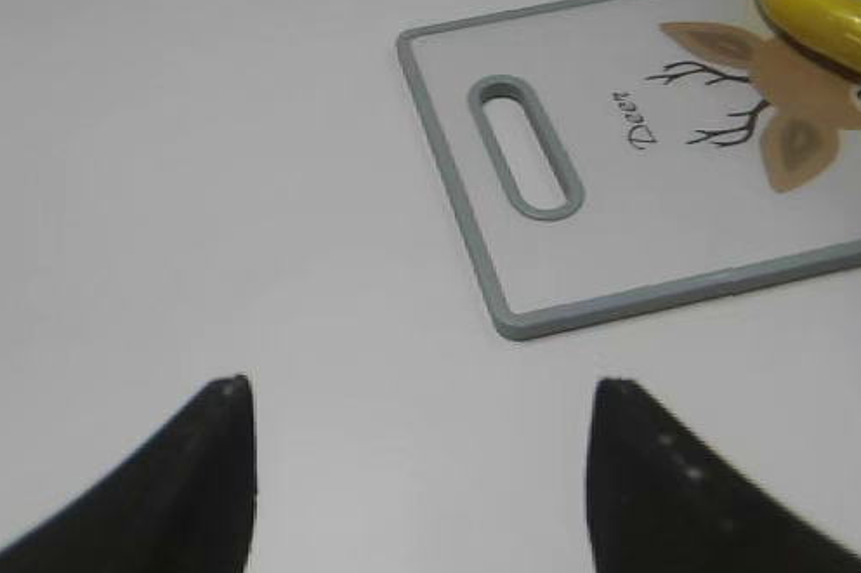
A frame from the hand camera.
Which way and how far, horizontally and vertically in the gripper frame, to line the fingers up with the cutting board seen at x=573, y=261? 8cm right, then 9cm down
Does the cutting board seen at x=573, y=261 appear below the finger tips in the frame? no
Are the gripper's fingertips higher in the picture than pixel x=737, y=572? yes
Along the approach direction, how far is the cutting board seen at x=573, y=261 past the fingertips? around 28cm
